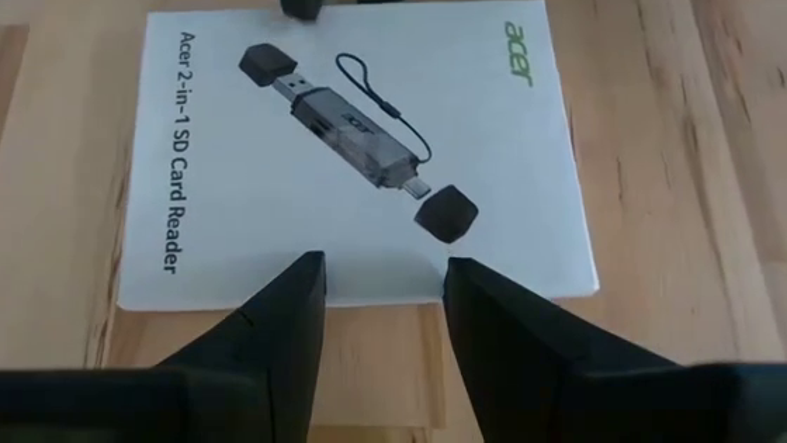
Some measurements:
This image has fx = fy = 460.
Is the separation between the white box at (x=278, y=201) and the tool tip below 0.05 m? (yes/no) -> yes
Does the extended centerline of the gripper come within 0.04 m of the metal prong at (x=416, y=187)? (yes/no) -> yes
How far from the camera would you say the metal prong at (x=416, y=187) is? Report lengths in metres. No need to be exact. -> 0.11
